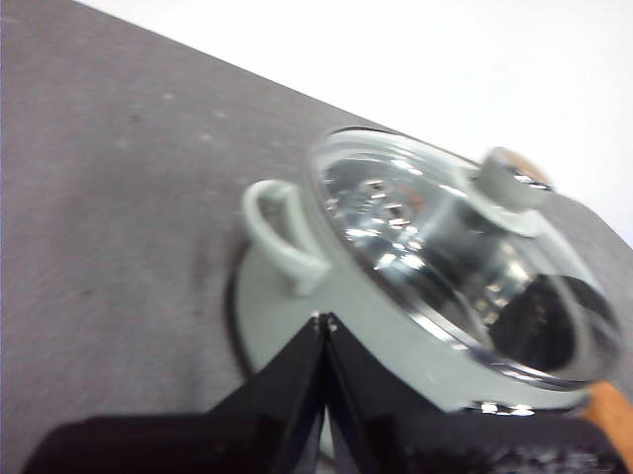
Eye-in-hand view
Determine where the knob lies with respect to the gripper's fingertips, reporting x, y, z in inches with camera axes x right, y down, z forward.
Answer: (4.4, -2.5, 5.4)
